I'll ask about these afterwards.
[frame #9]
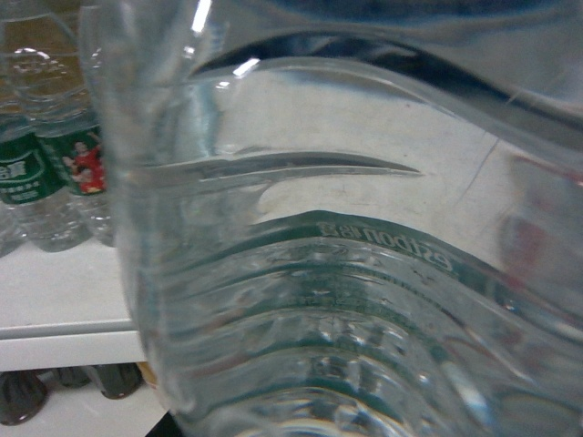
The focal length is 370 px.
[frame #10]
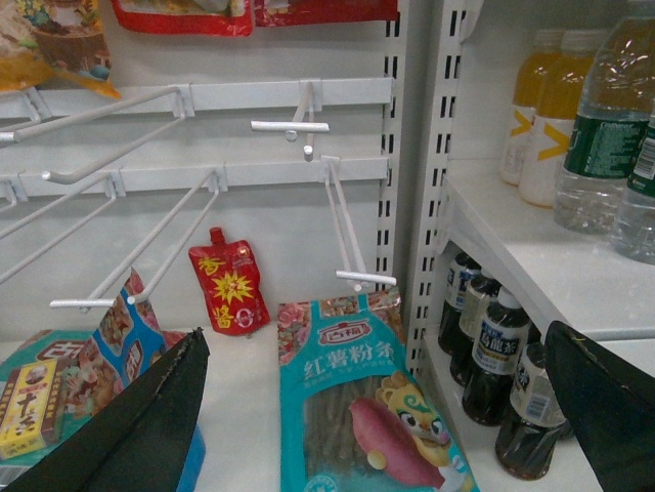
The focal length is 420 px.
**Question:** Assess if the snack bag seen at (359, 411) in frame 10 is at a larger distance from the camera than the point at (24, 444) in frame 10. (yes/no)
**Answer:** yes

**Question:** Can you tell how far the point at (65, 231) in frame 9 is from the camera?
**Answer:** 13.8 inches

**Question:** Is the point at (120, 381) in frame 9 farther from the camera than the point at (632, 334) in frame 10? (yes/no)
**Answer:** yes

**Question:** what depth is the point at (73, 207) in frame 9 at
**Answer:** 13.5 inches

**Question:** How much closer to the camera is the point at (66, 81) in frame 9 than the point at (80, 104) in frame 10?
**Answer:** 7.6 inches

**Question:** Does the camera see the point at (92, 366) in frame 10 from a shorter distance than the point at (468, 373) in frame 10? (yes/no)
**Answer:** yes

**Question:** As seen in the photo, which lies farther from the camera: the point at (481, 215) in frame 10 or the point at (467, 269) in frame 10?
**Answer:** the point at (467, 269) in frame 10

